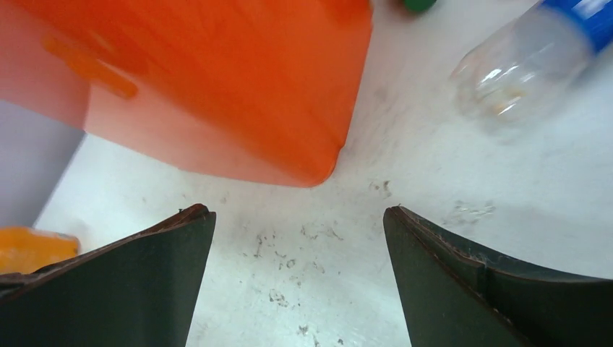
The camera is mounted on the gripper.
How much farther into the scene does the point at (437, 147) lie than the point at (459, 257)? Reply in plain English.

The depth gap between the point at (459, 257) and the farther point at (437, 147) is 18.1 cm.

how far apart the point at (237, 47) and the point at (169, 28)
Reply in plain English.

The distance separating the point at (237, 47) and the point at (169, 28) is roughly 3.9 cm.

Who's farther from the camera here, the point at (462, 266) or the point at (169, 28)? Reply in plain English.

Of the point at (462, 266) and the point at (169, 28), the camera is farther from the point at (169, 28).

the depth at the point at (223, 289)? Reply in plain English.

From where the picture was taken, the point at (223, 289) is about 30.7 cm away.

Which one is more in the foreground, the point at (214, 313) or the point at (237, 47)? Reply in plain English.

Depth-wise, of the point at (214, 313) and the point at (237, 47), the nearer is the point at (237, 47).

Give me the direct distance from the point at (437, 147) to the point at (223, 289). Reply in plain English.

Going straight from the point at (437, 147) to the point at (223, 289) covers 23.9 cm.

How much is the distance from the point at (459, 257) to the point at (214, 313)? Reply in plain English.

The distance of the point at (459, 257) from the point at (214, 313) is about 27.8 cm.

